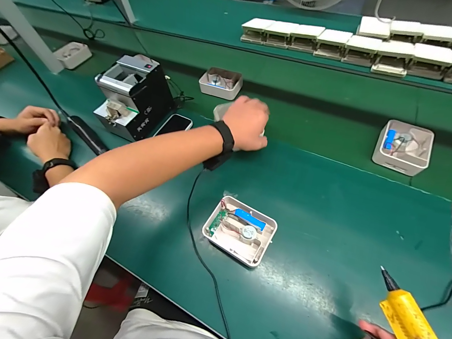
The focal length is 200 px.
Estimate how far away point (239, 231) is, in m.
0.40
